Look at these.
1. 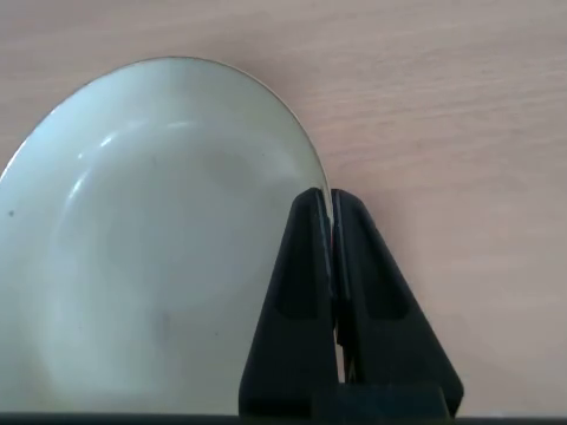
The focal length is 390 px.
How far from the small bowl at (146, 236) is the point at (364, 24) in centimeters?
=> 16.4
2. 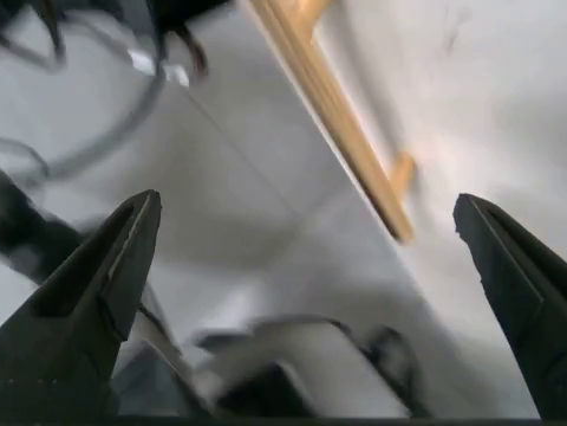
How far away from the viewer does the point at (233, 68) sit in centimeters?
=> 66.4
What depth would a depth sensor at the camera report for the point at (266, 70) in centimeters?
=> 69.5
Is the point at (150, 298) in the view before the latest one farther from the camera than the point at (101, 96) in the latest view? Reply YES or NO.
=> NO.
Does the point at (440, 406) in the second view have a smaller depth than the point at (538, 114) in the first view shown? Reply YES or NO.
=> NO.
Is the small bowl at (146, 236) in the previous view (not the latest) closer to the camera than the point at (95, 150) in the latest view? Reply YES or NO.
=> YES.
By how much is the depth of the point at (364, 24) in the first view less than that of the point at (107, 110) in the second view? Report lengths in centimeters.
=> 39.0
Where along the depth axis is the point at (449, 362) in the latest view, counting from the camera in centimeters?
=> 67.3
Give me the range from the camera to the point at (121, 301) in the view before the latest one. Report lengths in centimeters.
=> 16.7
